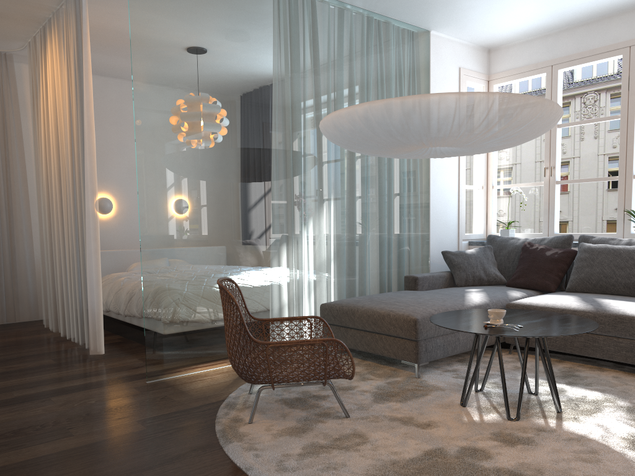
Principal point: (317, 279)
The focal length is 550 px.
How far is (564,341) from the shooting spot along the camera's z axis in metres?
3.74

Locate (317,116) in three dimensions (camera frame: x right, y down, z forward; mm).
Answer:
(2, -1286, 4325)

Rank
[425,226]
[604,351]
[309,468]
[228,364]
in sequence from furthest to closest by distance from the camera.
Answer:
[425,226], [228,364], [604,351], [309,468]

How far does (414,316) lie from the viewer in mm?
3521

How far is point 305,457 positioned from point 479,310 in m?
1.51

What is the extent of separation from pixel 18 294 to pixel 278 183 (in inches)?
131

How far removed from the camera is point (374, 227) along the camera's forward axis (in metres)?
4.80

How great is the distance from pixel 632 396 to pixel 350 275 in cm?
228

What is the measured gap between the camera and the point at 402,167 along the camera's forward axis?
4987mm

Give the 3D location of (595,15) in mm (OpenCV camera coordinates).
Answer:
(2435, -2312, 4811)

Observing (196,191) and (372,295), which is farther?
(372,295)

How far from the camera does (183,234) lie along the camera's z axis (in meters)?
3.66

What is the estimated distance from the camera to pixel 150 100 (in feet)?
11.4

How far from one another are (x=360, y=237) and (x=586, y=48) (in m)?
2.71

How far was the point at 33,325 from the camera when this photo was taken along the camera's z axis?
579 centimetres

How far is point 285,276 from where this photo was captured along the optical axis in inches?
166

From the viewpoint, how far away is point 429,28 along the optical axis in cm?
506

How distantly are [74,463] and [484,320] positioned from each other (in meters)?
2.10

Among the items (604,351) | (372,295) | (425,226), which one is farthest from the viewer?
(425,226)

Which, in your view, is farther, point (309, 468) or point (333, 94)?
point (333, 94)

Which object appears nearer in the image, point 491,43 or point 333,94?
point 333,94

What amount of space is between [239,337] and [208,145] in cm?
164

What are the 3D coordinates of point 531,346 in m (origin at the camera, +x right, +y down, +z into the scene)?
(1.54, 0.48, 3.94)
